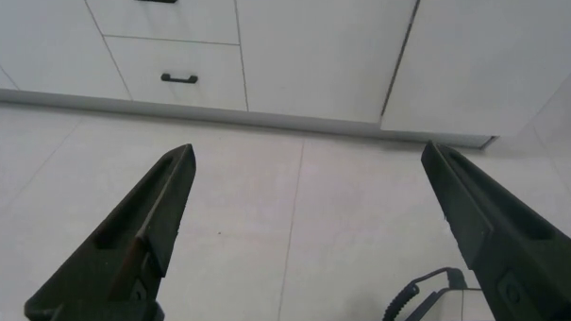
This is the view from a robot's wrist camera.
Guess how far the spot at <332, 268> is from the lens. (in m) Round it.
0.73 meters.
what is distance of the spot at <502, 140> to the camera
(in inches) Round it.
41 inches.
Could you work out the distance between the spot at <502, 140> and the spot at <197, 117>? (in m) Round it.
1.05 meters.
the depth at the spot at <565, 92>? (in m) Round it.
1.25 meters.
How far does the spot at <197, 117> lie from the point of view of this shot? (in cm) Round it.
104 centimeters.
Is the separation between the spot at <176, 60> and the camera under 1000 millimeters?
Yes.
